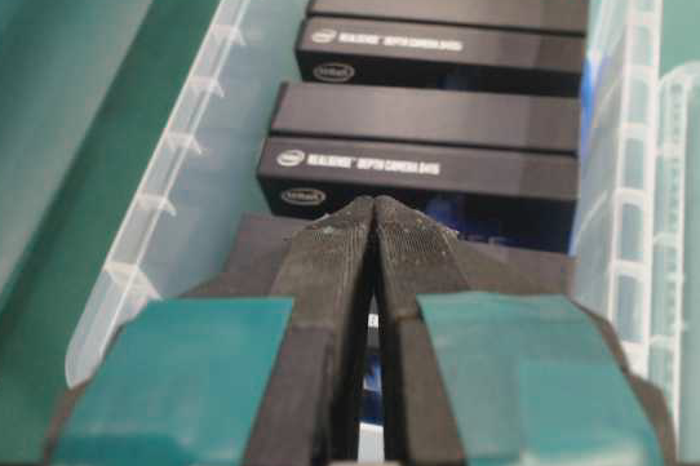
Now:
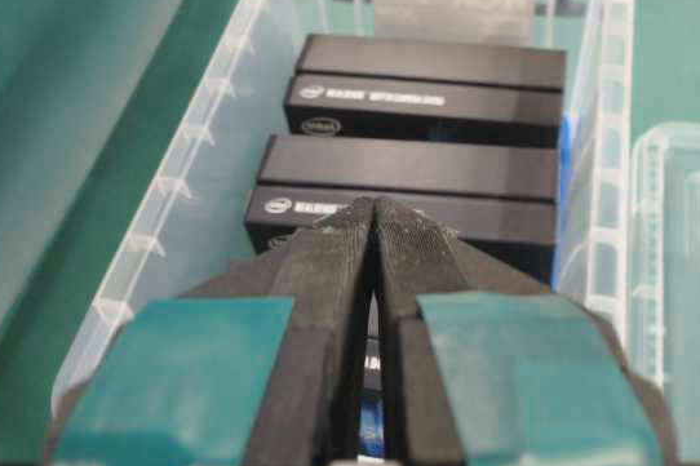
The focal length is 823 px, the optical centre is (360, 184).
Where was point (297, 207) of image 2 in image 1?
[311, 159]
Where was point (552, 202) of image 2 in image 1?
[573, 154]
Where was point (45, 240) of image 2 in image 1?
[55, 185]
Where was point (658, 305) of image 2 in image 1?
[678, 253]
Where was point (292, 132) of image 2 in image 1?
[304, 79]
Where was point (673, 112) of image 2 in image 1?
[698, 50]
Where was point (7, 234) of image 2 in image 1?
[15, 179]
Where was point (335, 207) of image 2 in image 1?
[349, 160]
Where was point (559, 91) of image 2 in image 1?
[582, 35]
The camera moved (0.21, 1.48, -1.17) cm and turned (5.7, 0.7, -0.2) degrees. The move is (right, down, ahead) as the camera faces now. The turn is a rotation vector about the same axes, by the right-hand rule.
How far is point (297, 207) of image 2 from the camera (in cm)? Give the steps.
In image 1: (311, 159)
Lens distortion: small
Corrected for the turn = (311, 159) rotated by (-5.7, -0.7, 0.2) degrees = (301, 241)
Disparity in y = 241 - 207 = 34 px
Pixels from centre = 241 - 184 = 57 px
Depth = (focal length · move down - pixels from centre · move ahead) / disparity = (823 · 1.48 - 57 · (-1.17)) / 34 = (1218.04 - (-66.69)) / 34 = 1284.73 / 34 = 37.8 cm
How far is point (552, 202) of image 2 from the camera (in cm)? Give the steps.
In image 1: (573, 154)
Lens distortion: small
Corrected for the turn = (573, 154) rotated by (-5.7, -0.7, 0.2) degrees = (563, 237)
Disparity in y = 237 - 202 = 35 px
Pixels from centre = 237 - 184 = 53 px
Depth = (focal length · move down - pixels from centre · move ahead) / disparity = (823 · 1.48 - 53 · (-1.17)) / 35 = (1218.04 - (-62.01)) / 35 = 1280.05 / 35 = 36.6 cm
